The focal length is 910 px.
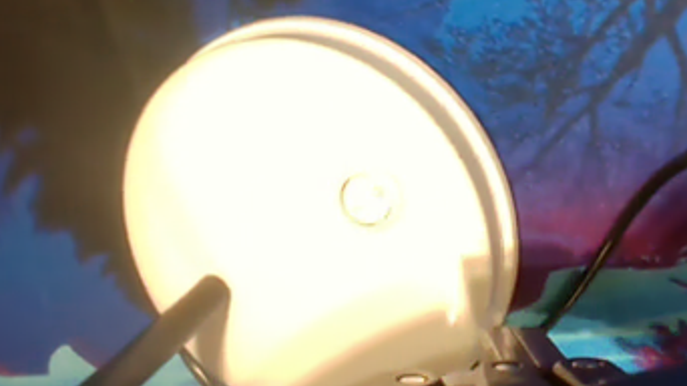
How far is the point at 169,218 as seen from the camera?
31.9 cm

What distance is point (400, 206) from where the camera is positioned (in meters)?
0.277

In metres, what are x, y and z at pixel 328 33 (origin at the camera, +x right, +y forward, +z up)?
(-0.005, 0.289, 0.051)

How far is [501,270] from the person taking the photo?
0.287m

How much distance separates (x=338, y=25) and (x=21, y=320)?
0.709 ft

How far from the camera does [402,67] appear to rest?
0.282 meters

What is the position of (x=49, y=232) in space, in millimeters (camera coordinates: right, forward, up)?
(-123, 386, -16)

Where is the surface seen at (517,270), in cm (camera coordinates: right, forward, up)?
(5.7, 29.7, -2.5)

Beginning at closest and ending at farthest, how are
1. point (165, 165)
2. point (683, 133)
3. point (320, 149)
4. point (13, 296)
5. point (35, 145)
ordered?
point (683, 133) < point (320, 149) < point (165, 165) < point (35, 145) < point (13, 296)

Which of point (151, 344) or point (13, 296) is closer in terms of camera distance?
point (151, 344)

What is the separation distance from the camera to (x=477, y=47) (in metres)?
0.278

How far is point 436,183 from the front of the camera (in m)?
0.273

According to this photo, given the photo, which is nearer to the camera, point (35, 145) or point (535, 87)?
point (535, 87)

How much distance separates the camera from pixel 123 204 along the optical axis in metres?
0.363

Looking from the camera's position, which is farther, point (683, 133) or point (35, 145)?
point (35, 145)

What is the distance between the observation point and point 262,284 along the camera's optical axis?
12.13 inches

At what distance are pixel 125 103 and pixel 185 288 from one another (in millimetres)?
75

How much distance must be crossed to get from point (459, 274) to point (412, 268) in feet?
0.047

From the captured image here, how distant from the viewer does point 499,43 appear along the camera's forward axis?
275mm

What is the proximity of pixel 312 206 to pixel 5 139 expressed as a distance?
161 millimetres

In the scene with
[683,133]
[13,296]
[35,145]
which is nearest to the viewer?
[683,133]

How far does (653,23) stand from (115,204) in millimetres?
217

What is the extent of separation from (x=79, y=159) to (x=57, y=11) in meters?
0.060
